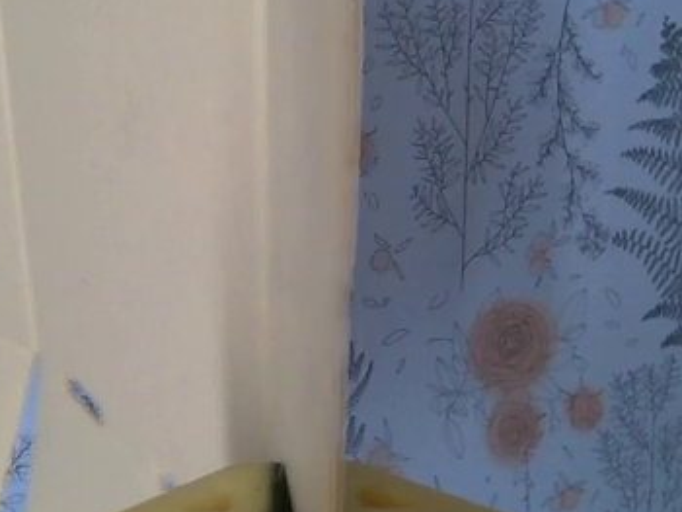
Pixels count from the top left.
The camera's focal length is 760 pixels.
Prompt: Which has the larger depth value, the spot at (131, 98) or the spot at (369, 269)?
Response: The spot at (369, 269).

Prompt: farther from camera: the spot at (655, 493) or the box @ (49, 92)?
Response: The spot at (655, 493).

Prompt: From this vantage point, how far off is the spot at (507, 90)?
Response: 32.6 cm.

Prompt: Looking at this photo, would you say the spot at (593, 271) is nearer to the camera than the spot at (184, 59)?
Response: Nope.

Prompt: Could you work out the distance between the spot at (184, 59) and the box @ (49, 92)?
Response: 5.3 cm.

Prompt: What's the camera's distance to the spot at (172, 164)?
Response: 15.2 cm.

